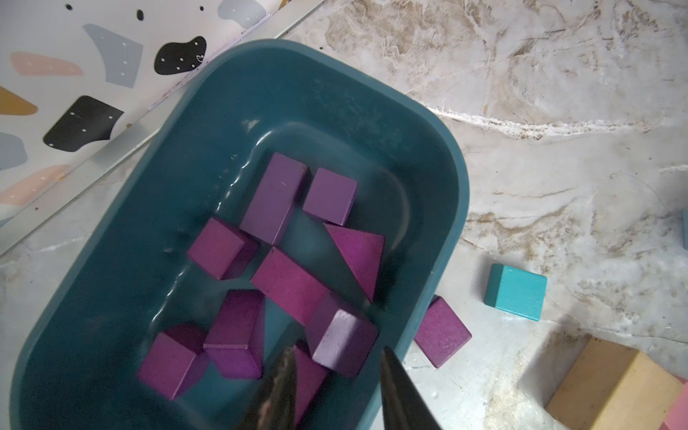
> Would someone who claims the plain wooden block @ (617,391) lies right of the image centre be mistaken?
no
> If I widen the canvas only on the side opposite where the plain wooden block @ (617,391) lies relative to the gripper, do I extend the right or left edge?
left
